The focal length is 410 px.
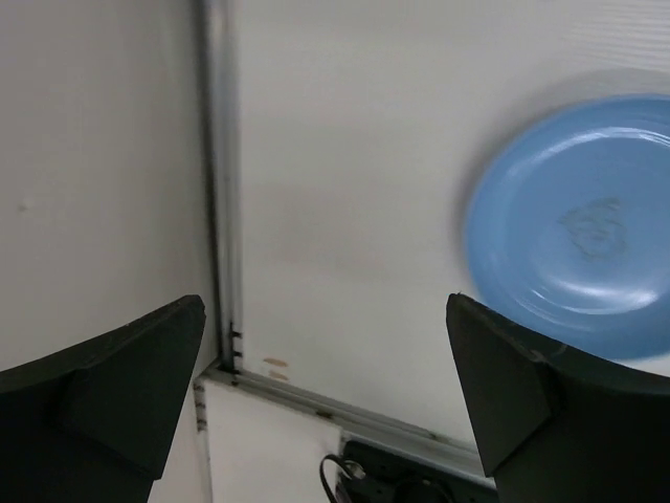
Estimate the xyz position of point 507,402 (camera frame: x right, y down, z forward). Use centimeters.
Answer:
(4.0, 3.4, 9.5)

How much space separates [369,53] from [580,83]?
0.157 metres

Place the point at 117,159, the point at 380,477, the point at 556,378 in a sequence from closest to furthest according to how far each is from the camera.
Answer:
the point at 556,378 → the point at 117,159 → the point at 380,477

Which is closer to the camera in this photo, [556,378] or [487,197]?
[556,378]

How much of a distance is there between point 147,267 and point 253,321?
0.129 metres

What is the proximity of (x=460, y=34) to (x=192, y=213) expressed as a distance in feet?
1.105

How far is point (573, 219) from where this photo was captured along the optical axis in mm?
312

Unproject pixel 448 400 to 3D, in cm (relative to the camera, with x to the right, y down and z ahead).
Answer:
(11.2, 14.5, 41.4)

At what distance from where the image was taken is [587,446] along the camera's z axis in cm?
6.4

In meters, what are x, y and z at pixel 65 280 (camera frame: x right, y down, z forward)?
(-0.236, 0.020, 0.351)

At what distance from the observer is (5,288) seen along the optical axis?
0.306 meters

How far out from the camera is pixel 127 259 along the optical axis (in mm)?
410

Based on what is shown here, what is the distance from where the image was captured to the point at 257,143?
39.2cm

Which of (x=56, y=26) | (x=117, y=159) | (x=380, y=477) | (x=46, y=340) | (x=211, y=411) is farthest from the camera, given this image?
(x=211, y=411)

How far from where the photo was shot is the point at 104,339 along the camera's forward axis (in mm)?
100

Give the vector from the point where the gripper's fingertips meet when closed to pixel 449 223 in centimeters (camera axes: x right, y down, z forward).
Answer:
(10.2, -4.5, 20.2)

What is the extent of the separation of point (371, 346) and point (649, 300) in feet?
0.793

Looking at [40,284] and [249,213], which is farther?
[249,213]

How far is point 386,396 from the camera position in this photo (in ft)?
1.446

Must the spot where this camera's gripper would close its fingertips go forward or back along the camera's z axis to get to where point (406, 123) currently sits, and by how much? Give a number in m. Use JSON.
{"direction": "forward", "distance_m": 0.186}

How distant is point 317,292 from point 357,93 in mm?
196

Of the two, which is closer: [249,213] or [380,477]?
[249,213]

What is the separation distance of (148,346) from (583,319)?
337 millimetres

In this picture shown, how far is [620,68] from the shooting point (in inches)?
10.75

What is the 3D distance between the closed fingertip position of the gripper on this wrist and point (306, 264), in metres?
0.271

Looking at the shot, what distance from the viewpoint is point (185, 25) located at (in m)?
0.400

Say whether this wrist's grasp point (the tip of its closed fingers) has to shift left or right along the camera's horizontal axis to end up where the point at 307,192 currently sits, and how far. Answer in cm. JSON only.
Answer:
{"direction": "left", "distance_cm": 2.3}
